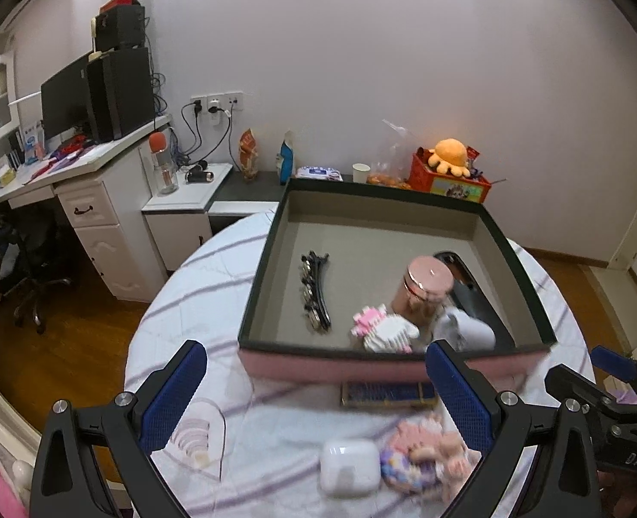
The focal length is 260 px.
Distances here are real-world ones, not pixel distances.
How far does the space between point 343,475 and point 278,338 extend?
0.130 meters

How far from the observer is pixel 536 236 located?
4.466 feet

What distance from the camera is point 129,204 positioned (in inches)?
31.43

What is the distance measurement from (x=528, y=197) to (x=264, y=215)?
1597mm

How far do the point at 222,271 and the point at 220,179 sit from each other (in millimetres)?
886

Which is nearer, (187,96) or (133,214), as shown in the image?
(133,214)

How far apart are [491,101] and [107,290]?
2152 millimetres

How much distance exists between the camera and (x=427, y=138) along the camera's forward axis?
40.87 inches

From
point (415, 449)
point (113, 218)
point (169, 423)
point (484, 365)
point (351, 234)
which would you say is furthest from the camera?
point (113, 218)

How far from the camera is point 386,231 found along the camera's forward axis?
35.0cm

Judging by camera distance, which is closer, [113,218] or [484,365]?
[484,365]

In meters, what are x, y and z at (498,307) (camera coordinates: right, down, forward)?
(0.216, 0.056, 0.260)

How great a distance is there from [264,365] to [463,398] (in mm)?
146

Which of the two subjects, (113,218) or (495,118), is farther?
(495,118)

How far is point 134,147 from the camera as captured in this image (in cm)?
77.4

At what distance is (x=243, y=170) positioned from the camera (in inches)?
43.09

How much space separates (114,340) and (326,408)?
120.1 cm

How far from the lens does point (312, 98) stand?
0.955 m

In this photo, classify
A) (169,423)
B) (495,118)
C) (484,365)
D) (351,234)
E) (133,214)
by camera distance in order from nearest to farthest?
(169,423) < (484,365) < (351,234) < (133,214) < (495,118)

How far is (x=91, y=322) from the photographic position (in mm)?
936

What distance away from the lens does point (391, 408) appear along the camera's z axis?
0.603 ft

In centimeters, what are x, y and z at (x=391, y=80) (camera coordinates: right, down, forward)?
(30.1, -73.5, 88.2)

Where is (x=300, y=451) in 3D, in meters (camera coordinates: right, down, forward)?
(-0.012, 0.139, 0.155)
